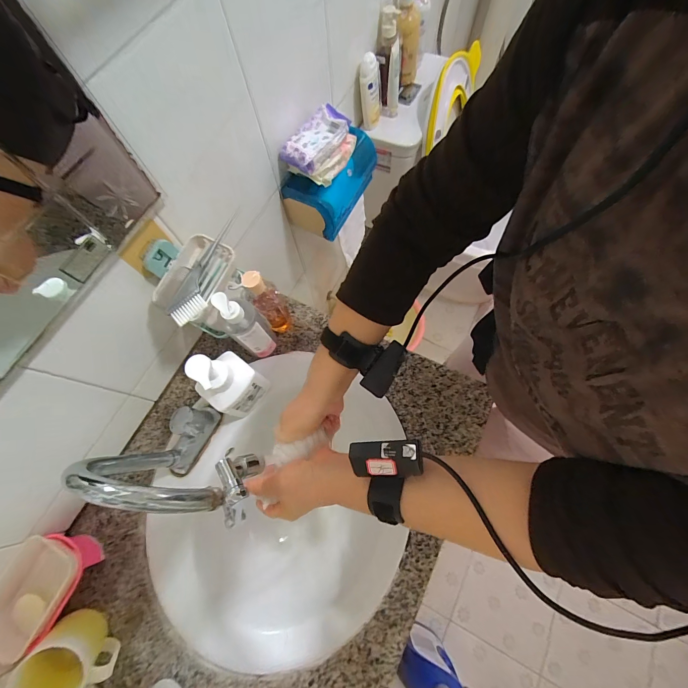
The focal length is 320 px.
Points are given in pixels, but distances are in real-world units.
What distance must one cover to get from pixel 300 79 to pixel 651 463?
0.97 meters

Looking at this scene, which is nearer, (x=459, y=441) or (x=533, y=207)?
(x=533, y=207)

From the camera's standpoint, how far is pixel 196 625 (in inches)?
19.38

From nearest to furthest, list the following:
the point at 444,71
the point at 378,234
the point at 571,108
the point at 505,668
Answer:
the point at 571,108
the point at 378,234
the point at 444,71
the point at 505,668

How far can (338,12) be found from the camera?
0.67 m

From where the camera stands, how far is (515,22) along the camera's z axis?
139.5cm

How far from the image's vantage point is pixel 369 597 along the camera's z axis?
0.50 m

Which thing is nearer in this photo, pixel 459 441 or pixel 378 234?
pixel 378 234

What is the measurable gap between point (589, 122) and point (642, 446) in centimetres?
19.9

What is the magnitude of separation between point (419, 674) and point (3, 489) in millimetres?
1022

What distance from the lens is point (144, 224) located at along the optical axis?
44.3 centimetres

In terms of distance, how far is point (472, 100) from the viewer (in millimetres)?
255

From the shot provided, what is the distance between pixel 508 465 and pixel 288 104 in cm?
95.9

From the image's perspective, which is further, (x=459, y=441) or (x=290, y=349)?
(x=290, y=349)

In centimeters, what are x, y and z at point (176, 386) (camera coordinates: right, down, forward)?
(-33.2, 8.5, 63.5)

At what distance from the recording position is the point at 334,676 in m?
0.47

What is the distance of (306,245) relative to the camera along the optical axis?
1.07 m

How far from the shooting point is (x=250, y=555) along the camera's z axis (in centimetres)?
58.7

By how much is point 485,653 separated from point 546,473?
122.7 cm

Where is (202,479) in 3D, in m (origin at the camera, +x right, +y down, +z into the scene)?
(-0.250, 0.239, 0.566)

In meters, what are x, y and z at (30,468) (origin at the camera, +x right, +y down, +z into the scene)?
(-0.447, 0.177, 0.456)

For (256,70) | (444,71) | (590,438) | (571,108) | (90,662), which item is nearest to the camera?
(571,108)

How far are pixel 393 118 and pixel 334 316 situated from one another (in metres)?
0.79
